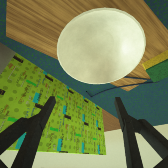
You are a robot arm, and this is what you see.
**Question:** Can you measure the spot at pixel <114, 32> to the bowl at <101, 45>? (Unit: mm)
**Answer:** about 43 mm

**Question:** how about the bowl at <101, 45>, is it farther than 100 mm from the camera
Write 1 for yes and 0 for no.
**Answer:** 1

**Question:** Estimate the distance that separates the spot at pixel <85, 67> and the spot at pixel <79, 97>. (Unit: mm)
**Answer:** about 715 mm

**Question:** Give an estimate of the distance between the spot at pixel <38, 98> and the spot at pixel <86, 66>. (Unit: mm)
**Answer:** about 477 mm

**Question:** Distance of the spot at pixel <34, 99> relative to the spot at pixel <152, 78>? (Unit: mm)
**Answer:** about 604 mm

